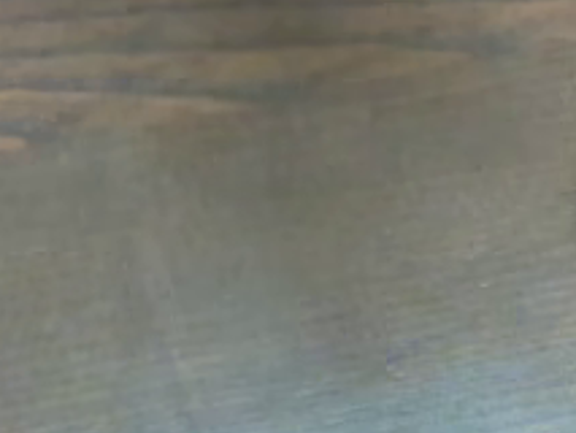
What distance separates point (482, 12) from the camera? 0.328 meters.
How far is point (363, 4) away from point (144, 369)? 0.153 meters.
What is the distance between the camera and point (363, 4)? 0.332 meters.
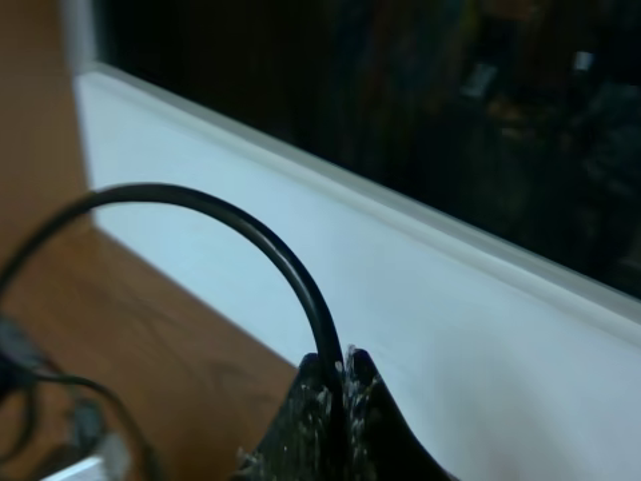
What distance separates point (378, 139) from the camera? 0.604 meters.
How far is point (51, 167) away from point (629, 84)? 0.979 meters.
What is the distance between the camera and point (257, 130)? 0.721 meters.
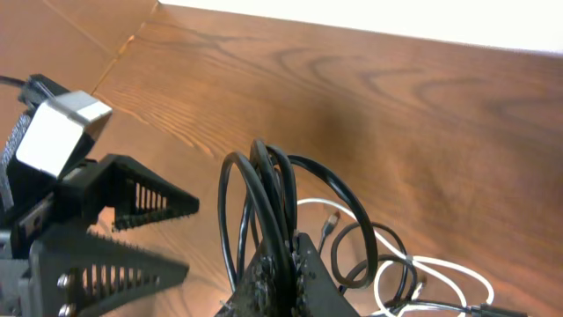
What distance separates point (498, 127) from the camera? 0.400 meters.
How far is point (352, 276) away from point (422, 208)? 0.136 meters.
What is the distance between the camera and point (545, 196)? 0.352 meters.
